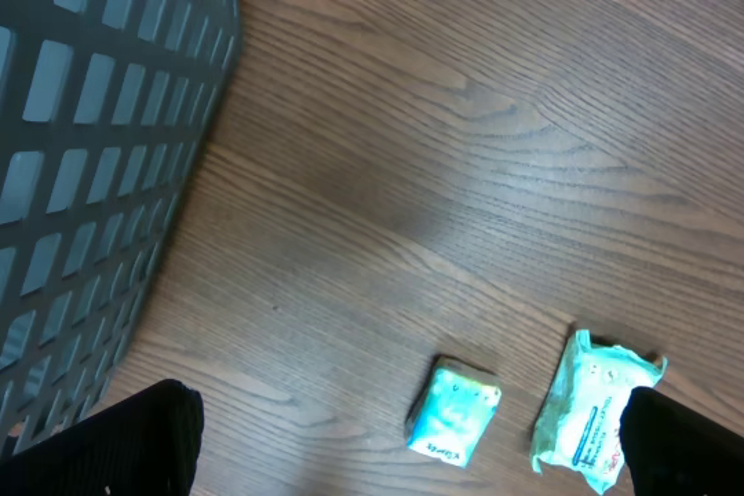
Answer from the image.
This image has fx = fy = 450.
<question>In this picture, how far from the camera is the crinkled bag at (600, 374)?</question>
<answer>336 millimetres</answer>
<question>How far should the jaws open to grab the small teal packet at (455, 407)?</question>
<answer>53 millimetres</answer>
<question>how long is the small teal packet at (455, 407) actually, not in the image</question>
<answer>76 millimetres</answer>
